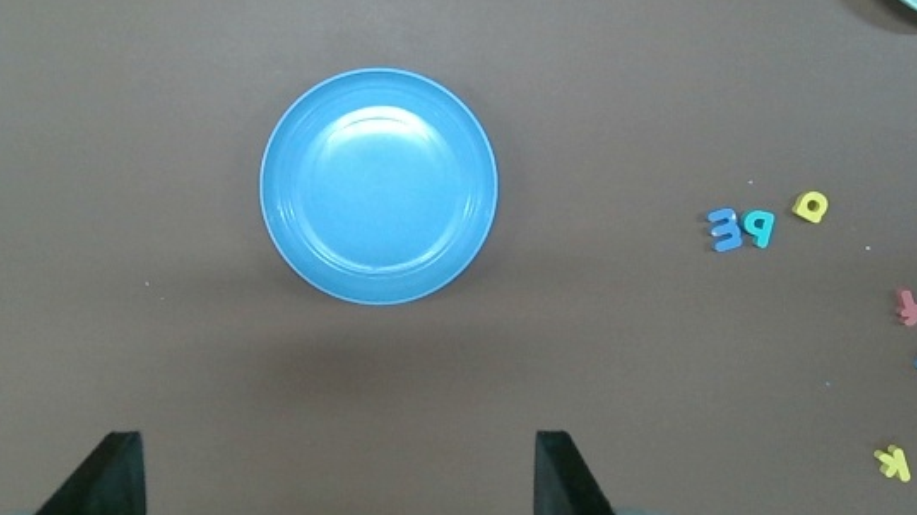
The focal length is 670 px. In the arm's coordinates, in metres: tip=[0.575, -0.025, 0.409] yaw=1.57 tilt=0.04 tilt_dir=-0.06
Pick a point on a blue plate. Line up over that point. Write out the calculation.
Blue plate: pixel (380, 187)
Spot straight below the gripper: (372, 209)
Offset right in the picture ≈ 0.007 m
Offset up in the picture ≈ 0.018 m
Picture right, in the arm's axes = (cos(yaw), sin(yaw)) = (cos(1.57), sin(1.57)) = (0.001, 1.000)
Picture up, in the arm's axes = (-sin(yaw), cos(yaw)) = (-1.000, 0.001)
Move = offset right × picture right + offset up × picture up = 0.007 × (0.001, 1.000) + 0.018 × (-1.000, 0.001) = (-0.018, 0.007) m
Goal = tip + move = (0.575, -0.025) + (-0.018, 0.007) = (0.557, -0.018) m
Length of the move = √((-0.018)² + 0.007²) = 0.019 m
Lined up before moving (within 0.02 m)? 0.019 < 0.02, so yes
